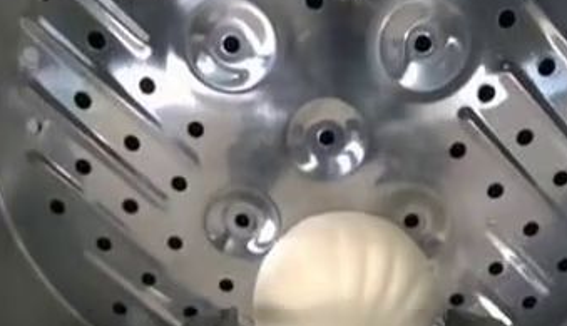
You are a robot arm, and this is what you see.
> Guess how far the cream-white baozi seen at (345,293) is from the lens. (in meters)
0.229 meters
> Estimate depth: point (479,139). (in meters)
0.237 meters
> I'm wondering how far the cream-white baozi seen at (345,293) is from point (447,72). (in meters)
0.099 meters
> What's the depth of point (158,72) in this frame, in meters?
0.220 meters
